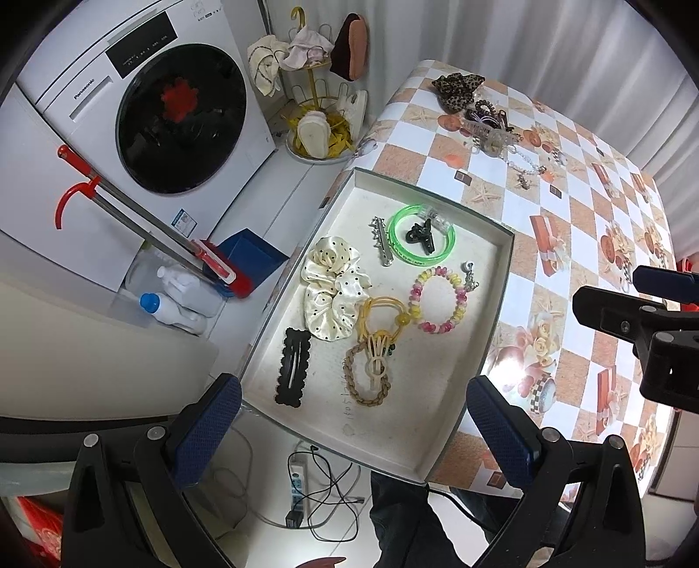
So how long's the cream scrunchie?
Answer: 9.8 centimetres
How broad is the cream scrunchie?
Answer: 6.4 centimetres
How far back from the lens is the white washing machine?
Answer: 58.9 centimetres
